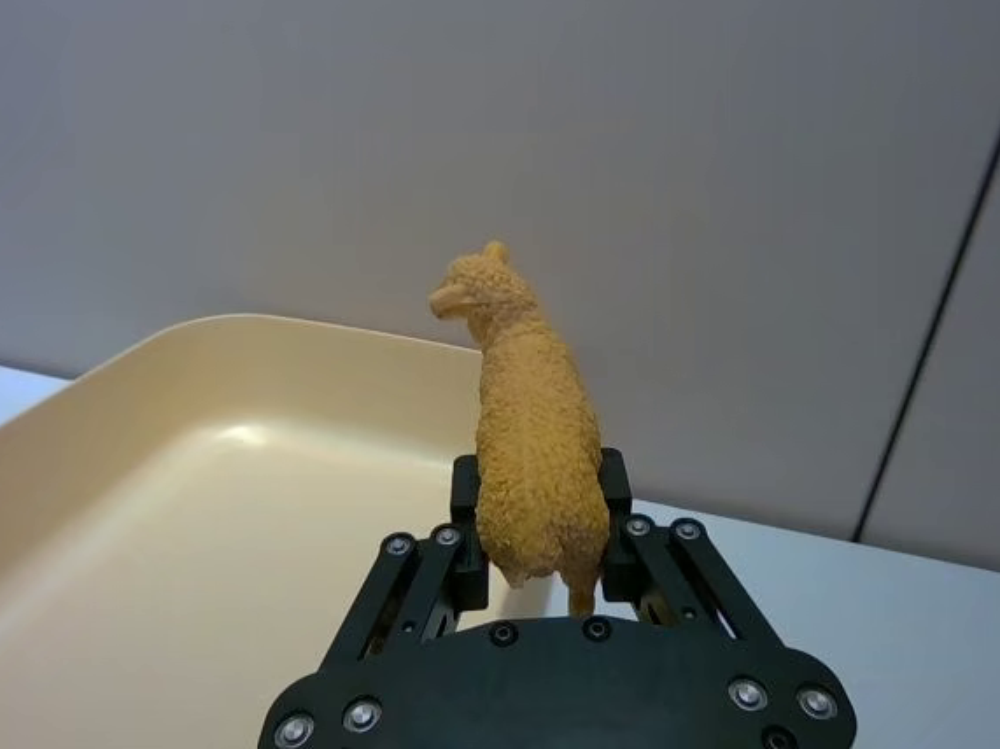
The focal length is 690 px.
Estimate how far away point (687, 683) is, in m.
0.105
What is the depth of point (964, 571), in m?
0.393
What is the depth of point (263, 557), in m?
0.362
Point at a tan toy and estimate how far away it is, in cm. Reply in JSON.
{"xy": [542, 504], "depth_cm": 14.9}
